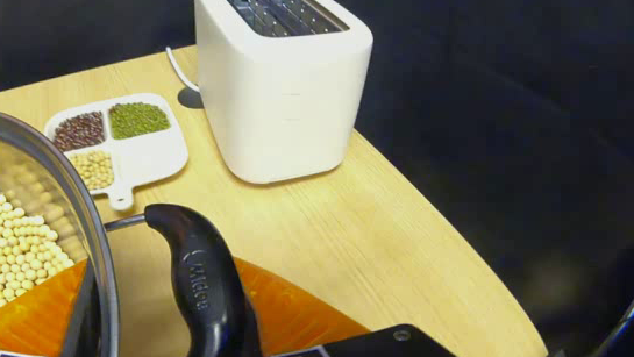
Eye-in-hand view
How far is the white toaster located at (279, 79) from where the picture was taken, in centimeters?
Looks like 25.1 cm.
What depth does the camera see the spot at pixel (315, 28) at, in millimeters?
Roughly 272 mm from the viewpoint.
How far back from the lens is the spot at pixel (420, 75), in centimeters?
Estimated at 69.4 cm.
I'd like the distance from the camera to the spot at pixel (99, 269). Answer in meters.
It's about 0.106 m away.
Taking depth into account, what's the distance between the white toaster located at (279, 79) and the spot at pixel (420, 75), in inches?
They're about 20.5 in apart.
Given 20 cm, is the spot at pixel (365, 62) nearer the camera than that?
No
